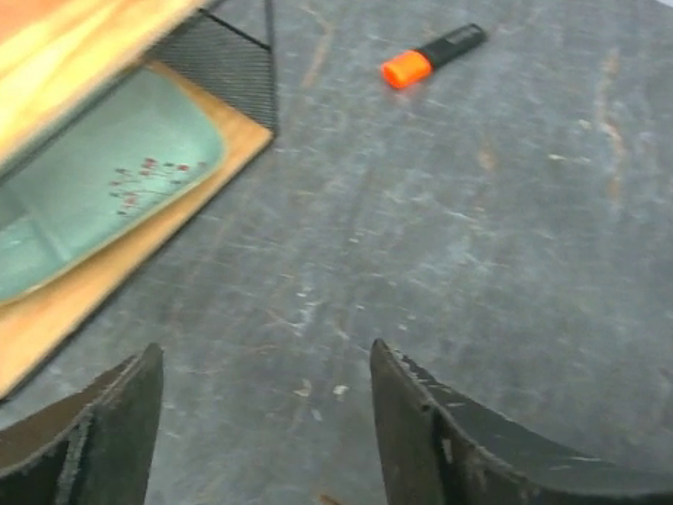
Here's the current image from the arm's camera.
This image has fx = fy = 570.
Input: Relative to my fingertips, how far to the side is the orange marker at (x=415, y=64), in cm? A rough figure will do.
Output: Right by 13 centimeters
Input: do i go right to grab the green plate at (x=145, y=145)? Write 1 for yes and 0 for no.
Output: 0
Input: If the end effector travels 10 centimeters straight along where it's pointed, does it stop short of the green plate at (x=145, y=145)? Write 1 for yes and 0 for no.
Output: 1
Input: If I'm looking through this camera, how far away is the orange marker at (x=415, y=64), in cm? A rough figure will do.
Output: ~49 centimeters
